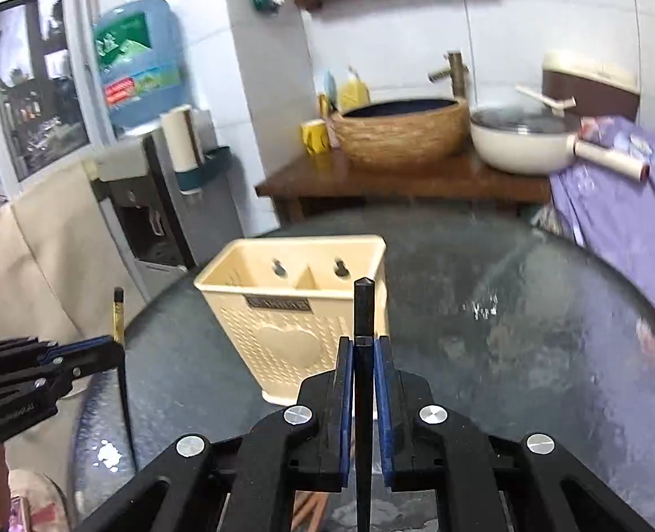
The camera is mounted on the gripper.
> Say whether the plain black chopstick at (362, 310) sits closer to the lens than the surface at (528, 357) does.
yes
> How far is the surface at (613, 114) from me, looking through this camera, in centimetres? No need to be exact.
around 62 cm
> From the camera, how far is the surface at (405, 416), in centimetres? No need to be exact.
around 7 cm
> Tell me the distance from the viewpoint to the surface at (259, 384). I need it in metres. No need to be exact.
around 0.38 m
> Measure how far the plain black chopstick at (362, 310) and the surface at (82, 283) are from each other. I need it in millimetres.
around 1206 mm
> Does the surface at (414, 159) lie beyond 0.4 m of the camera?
yes
